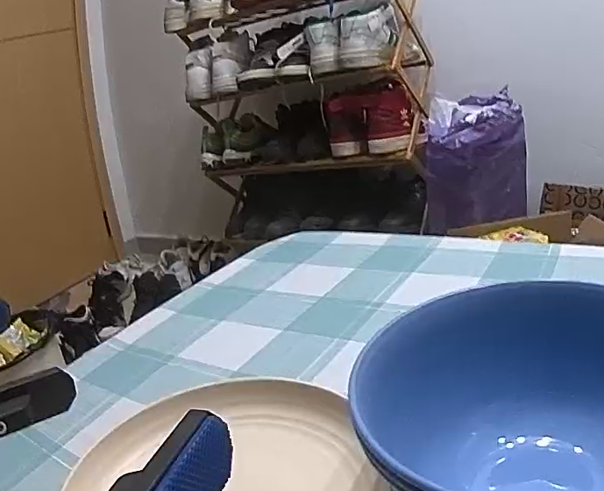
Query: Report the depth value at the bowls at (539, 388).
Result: About 10.9 inches.
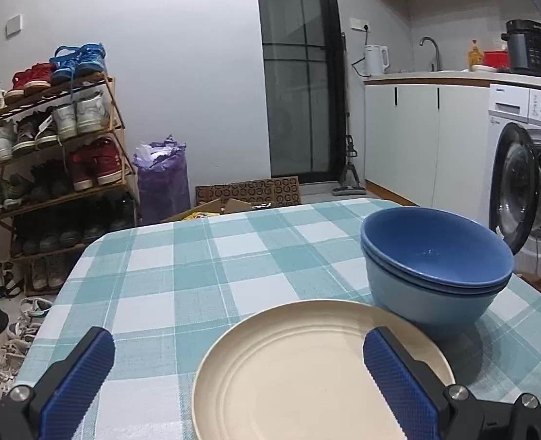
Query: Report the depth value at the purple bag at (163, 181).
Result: About 38.7 inches.
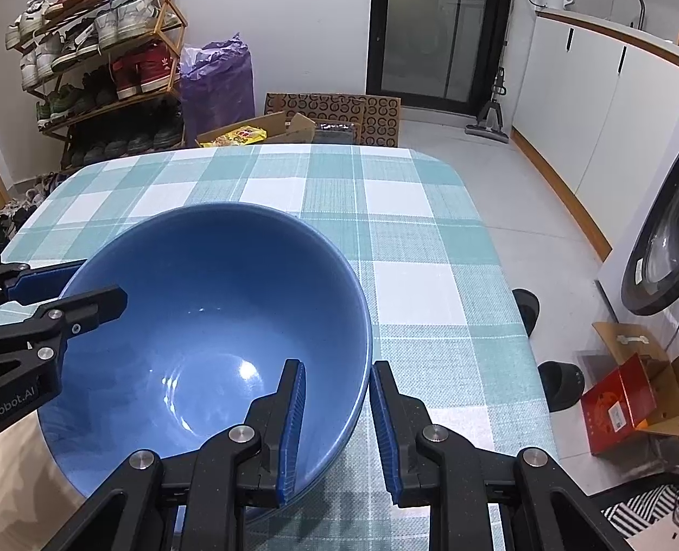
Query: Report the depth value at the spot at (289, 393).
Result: About 3.7 inches.
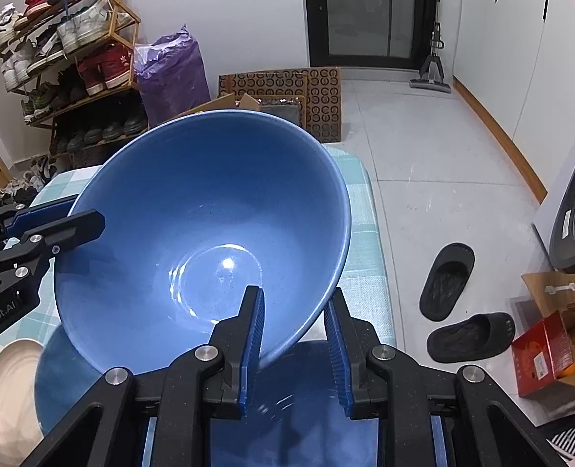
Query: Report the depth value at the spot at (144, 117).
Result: About 40.5 inches.
